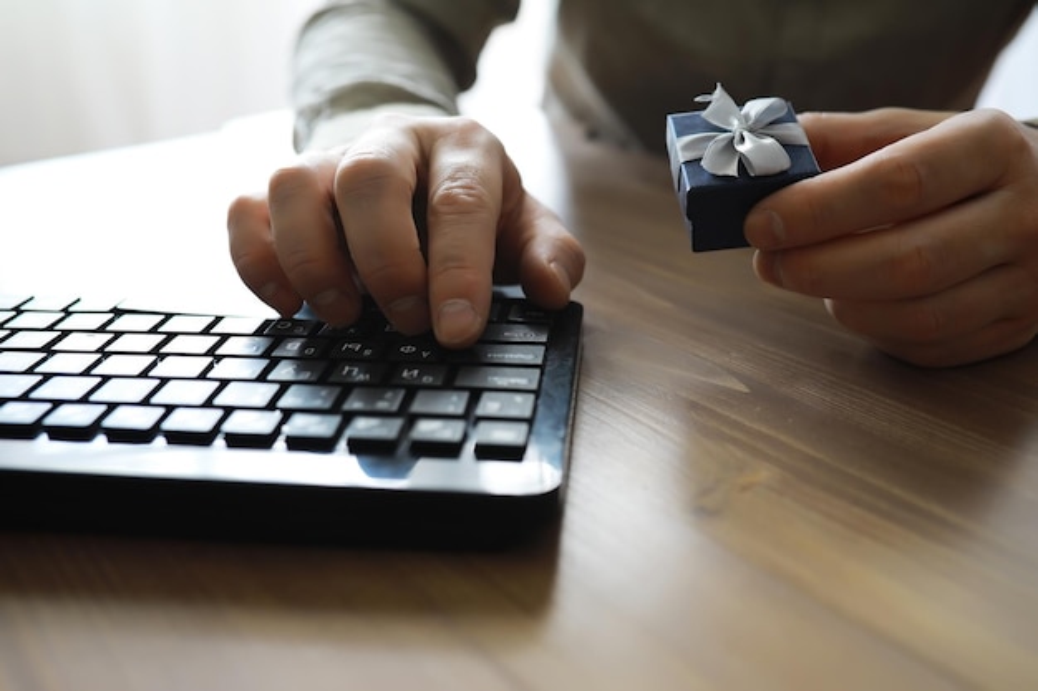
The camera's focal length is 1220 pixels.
- the small gift box seen at (x=733, y=163) aperture needed: 5.6 cm.
- the navy blue gift box seen at (x=725, y=193) width: 4.5 cm.
- the navy blue gift box seen at (x=725, y=193)–the keyboard keycap seen at (x=73, y=421) distance: 20.6 cm.
- the small gift box seen at (x=733, y=163) camera depth: 38.6 cm.
- the keyboard key seen at (x=501, y=355) length estimate: 2.8 cm.
- camera depth of the navy blue gift box seen at (x=725, y=193): 38.6 cm.
- the keyboard keycap seen at (x=73, y=421) camera range: 33.8 cm.
